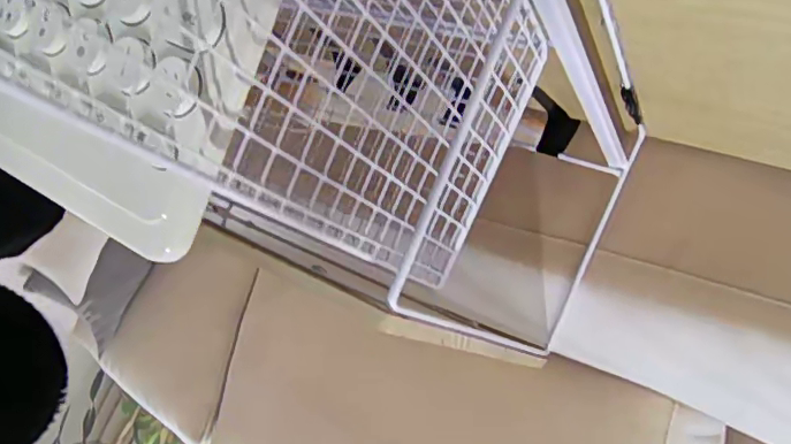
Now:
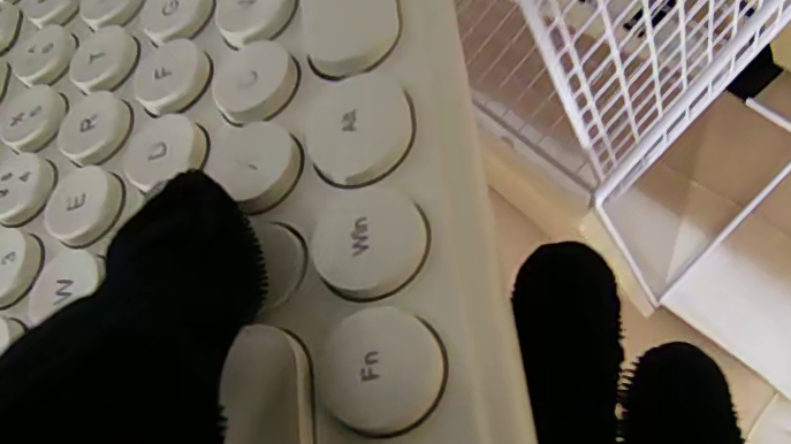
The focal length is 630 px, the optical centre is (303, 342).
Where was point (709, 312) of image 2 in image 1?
[591, 345]
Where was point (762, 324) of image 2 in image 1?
[640, 343]
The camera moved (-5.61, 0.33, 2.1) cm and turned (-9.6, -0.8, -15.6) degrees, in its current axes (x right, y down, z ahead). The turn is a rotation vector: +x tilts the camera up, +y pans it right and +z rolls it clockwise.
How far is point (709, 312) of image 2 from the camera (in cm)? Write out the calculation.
In image 1: (591, 345)
Lens distortion: small
Without the rotation = (591, 345) rotated by (9.6, 0.8, 15.6) degrees = (605, 319)
Parallax in x = 605 - 709 = -104 px
Pixels from centre = 605 - 303 = 302 px
Depth = (focal length × move right - pixels from centre × move ahead) / parallax = (630 × (-5.61) - 302 × 2.1) / (-104) = (-3534.3 - 634.2) / (-104) = -4168.5 / (-104) = 40.1 cm
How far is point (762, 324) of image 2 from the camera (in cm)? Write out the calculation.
In image 1: (640, 343)
Lens distortion: small
Without the rotation = (640, 343) rotated by (9.6, 0.8, 15.6) degrees = (653, 331)
Parallax in x = 653 - 762 = -109 px
Pixels from centre = 653 - 303 = 350 px
Depth = (focal length × move right - pixels from centre × move ahead) / parallax = (630 × (-5.61) - 350 × 2.1) / (-109) = (-3534.3 - 735) / (-109) = -4269.3 / (-109) = 39.2 cm
